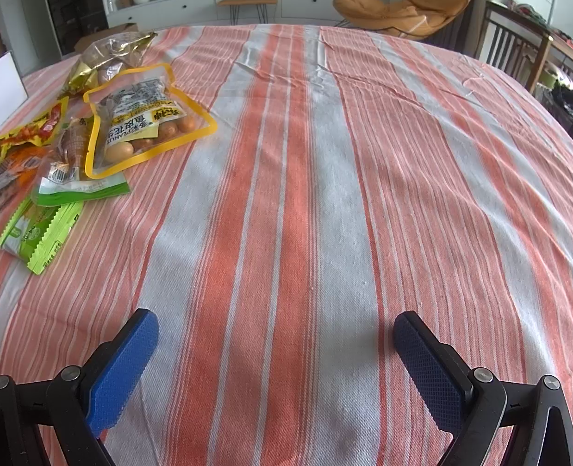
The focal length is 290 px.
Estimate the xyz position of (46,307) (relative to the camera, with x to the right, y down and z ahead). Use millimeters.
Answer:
(-124, 39, 106)

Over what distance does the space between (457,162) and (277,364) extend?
0.182 m

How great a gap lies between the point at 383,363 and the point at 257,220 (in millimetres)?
89

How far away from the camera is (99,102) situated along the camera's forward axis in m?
0.197

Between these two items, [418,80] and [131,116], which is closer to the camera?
[131,116]

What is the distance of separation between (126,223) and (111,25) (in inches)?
126.34

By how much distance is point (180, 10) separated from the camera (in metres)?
1.899

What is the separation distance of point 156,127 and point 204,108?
0.177ft

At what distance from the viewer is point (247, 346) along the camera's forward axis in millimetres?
105

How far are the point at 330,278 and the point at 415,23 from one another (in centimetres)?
171.9

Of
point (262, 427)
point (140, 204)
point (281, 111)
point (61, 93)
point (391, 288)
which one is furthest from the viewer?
point (61, 93)

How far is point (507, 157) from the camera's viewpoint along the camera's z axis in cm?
19.0

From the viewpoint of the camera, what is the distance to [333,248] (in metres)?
0.133

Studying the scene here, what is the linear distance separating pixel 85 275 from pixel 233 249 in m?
0.080

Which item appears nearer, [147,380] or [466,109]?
[147,380]

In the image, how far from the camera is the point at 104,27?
1934mm

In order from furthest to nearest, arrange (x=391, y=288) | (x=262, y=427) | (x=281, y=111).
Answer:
(x=281, y=111) → (x=391, y=288) → (x=262, y=427)

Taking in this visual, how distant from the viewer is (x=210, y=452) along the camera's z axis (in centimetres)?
7.9

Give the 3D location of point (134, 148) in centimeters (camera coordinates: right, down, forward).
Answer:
(-10.0, -5.7, 16.5)

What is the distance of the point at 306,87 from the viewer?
23.2 cm

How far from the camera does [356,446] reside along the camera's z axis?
0.081m

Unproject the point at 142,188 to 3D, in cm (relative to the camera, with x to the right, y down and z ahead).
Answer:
(-8.7, -2.7, 15.5)

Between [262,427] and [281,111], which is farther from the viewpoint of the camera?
[281,111]
